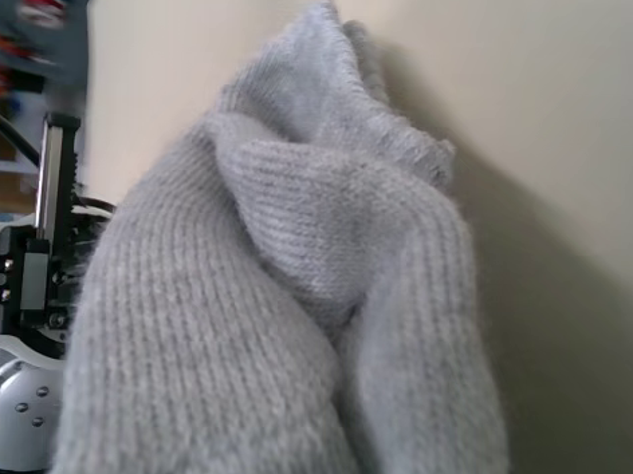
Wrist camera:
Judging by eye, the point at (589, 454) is 4 inches from the camera.
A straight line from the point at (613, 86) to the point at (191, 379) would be 3 inches long.
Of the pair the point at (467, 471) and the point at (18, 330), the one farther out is the point at (18, 330).
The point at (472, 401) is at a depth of 3 inches.
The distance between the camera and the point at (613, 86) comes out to 4 inches.
